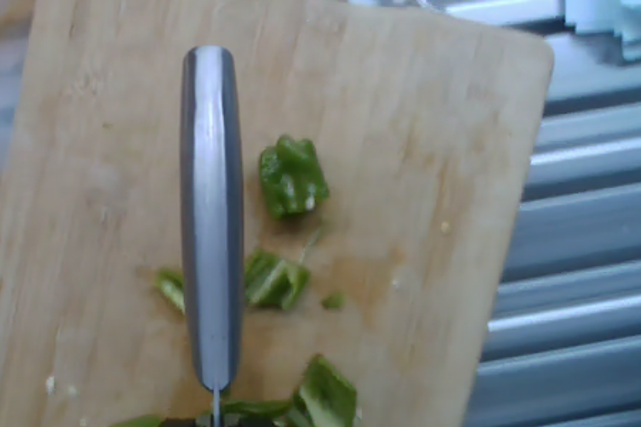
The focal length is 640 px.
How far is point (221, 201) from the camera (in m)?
0.15
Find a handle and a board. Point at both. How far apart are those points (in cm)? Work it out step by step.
Handle: pixel (211, 125), depth ≈ 15.3 cm
Board: pixel (410, 87), depth ≈ 29.5 cm
Offset across the image ≈ 9.8 cm
Depth offset = 29.5 − 15.3 = 14.2 cm
Total distance = √(offset across the image² + depth offset²) = √(9.8² + 14.2²) = 17.3 cm
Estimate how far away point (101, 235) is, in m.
0.30
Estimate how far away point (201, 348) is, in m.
0.16
